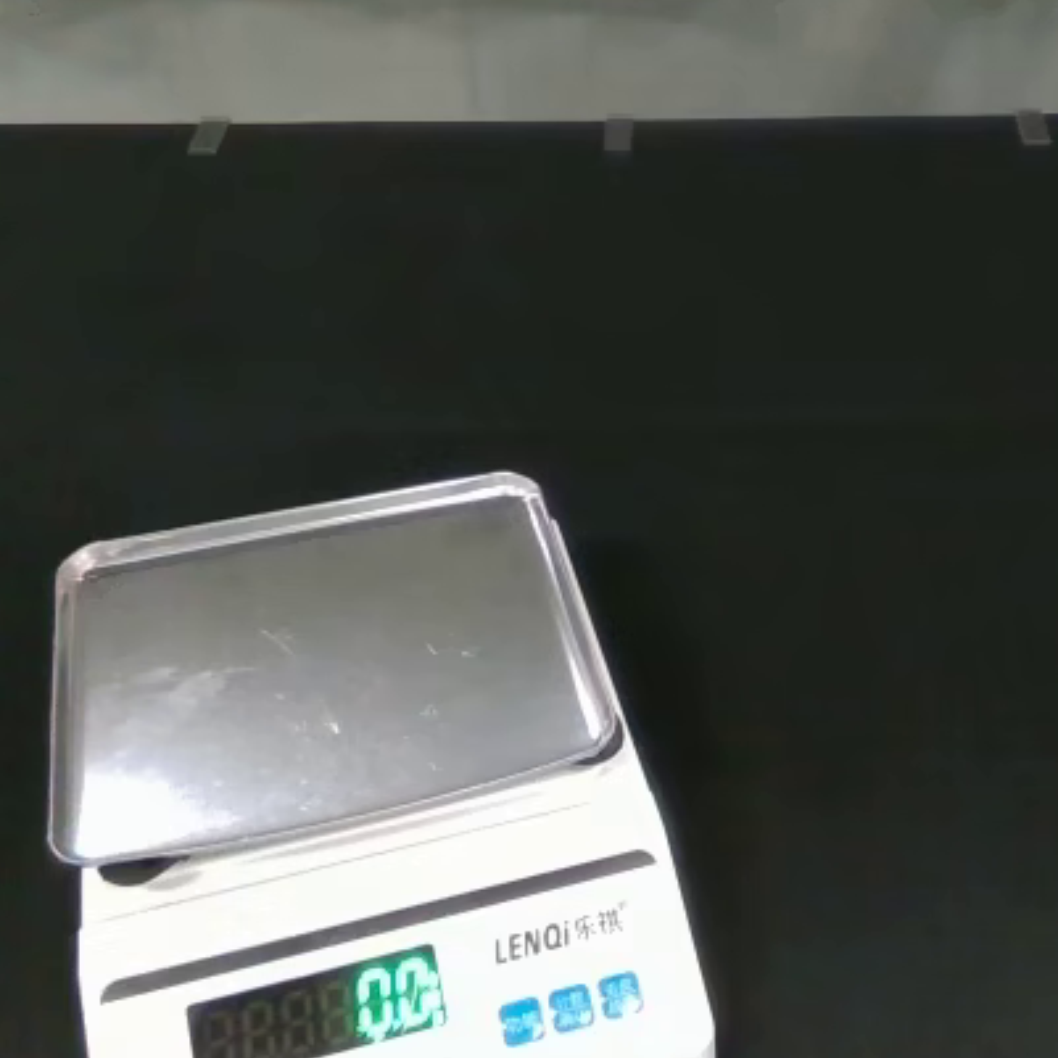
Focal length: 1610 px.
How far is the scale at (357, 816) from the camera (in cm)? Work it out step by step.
Physical span ~ 18.5 cm
Edges: (79, 872), (641, 775)
Span in pixels = sqrt((641 - 79)**2 + (872 - 775)**2) = 570 px
Distance = focal length * physical span / span in pixels = 1610 * 18.5 / 570 = 52.3 cm
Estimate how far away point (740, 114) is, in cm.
121.0
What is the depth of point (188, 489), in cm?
76.2
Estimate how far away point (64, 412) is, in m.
0.805
